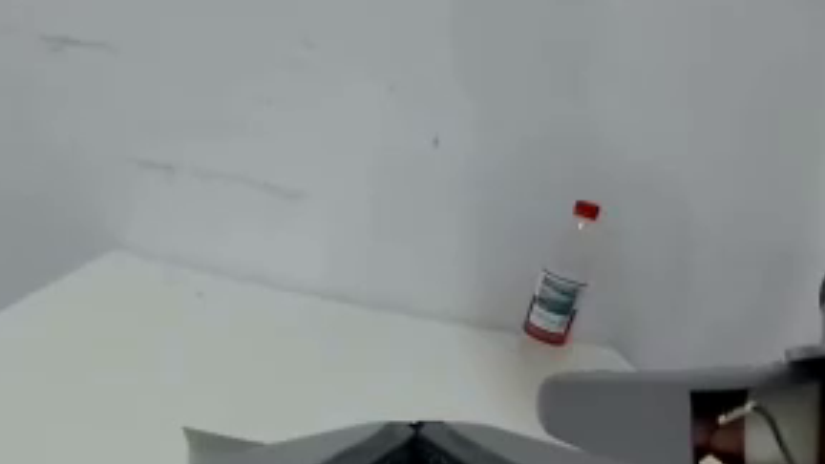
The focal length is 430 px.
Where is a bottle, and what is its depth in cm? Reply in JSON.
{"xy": [557, 305], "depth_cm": 54.7}
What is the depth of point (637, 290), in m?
0.68
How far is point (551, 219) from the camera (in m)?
0.65
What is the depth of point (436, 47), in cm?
59.6
